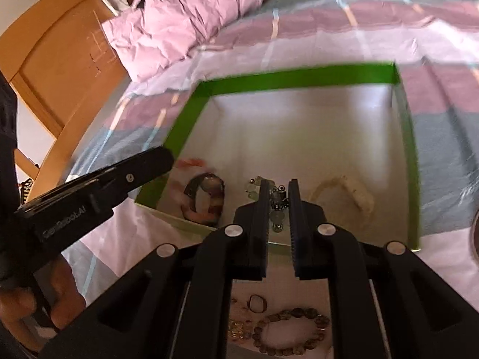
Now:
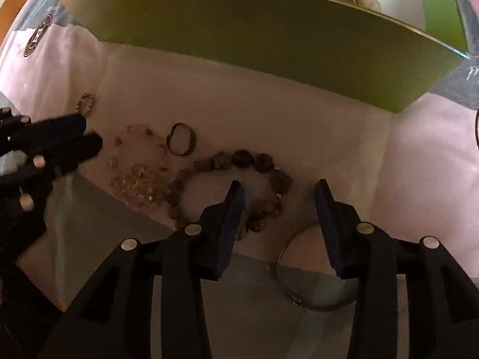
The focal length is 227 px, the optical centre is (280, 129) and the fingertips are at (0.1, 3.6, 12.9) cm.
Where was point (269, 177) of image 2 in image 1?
[315, 321]
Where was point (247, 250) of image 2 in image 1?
out of view
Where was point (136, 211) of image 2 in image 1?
[231, 344]
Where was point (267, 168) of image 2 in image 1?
[313, 316]
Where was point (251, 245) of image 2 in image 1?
[308, 357]
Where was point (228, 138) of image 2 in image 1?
[287, 301]
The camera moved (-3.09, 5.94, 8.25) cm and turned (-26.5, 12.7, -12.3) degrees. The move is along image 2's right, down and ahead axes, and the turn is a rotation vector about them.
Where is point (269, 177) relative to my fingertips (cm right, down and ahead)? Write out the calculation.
In image 1: (315, 321)
Lens distortion: noticeable, but triangulation still works here
Corrected for the turn = (315, 321) rotated by (26.5, -12.7, 12.3) degrees = (239, 183)
Shift in x = 239 - 269 = -30 px
Pixels from centre = 239 - 280 = -41 px
Depth = (focal length · move right - pixels from centre · move ahead) / shift = (227 · (-3.09) - (-41) · 8.25) / (-30) = (-701.43 - (-338.25)) / (-30) = -363.18 / (-30) = 12.1 cm
Right of the camera = (x - centre x) · depth / focal length = (269 - 280) · 12.1 / 227 = -0.6 cm
Down from the camera = (y - centre y) · depth / focal length = (177 - 129) · 12.1 / 227 = 2.6 cm
From the fingertips = (right, down, depth) - fingertips = (-0.6, 2.6, 12.1) - (0.1, 3.6, 12.9) = (-0.7, -1.0, -0.8) cm
If I closed now, would that point be between the fingertips? maybe
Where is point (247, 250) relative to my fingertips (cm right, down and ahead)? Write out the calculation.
In image 1: out of view, so can't triangulate
Depth ≈ 11.4 cm
Right of the camera ≈ -1.8 cm
Down from the camera ≈ 6.8 cm
From the fingertips = (right, down, depth) - fingertips = (-1.8, 6.8, 11.4) - (0.1, 3.6, 12.9) = (-1.9, 3.2, -1.5) cm
If I closed now, would that point be between the fingertips? no
